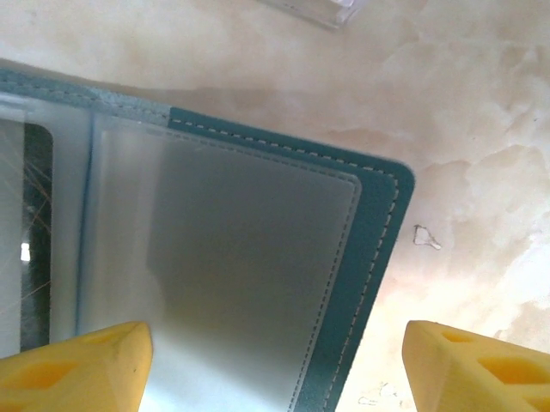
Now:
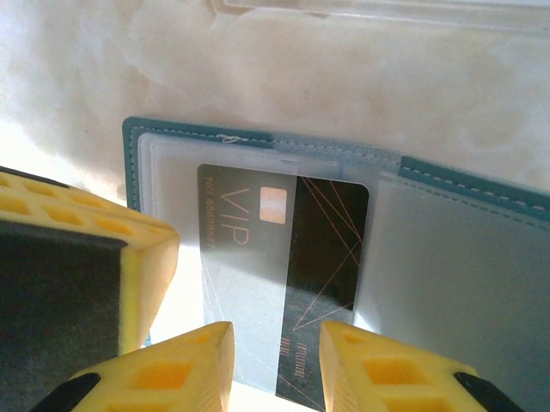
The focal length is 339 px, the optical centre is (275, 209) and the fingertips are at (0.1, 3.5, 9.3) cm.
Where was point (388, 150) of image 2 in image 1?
[152, 102]
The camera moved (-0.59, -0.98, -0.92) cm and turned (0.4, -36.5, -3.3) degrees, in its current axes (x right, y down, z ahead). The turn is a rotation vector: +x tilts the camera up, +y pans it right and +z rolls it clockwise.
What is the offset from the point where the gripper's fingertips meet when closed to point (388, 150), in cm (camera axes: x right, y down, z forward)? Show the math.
Match in image 1: (152, 102)
Lens distortion: small
Corrected for the turn = (152, 102) rotated by (-0.4, 36.5, 3.3) degrees = (382, 106)
Parallax in y = 106 − 150 = -44 px
Pixels from centre = 106 − 209 = -103 px
Depth = (focal length × move down − pixels from centre × move ahead) / parallax = (339 × (-0.98) − (-103) × (-0.92)) / (-44) = (-332.22 − 94.76) / (-44) = -426.98 / (-44) = 9.7 cm
Right of the camera = (x − centre x) × depth / focal length = (388 − 275) × 9.7 / 339 = 3.2 cm
Down from the camera = (y − centre y) × depth / focal length = (150 − 209) × 9.7 / 339 = -1.7 cm
From the fingertips = (right, down, depth) − fingertips = (3.2, -1.7, 9.7) − (0.1, 3.5, 9.3) = (3.1, -5.2, 0.4) cm
Is that point where the fingertips would close? no
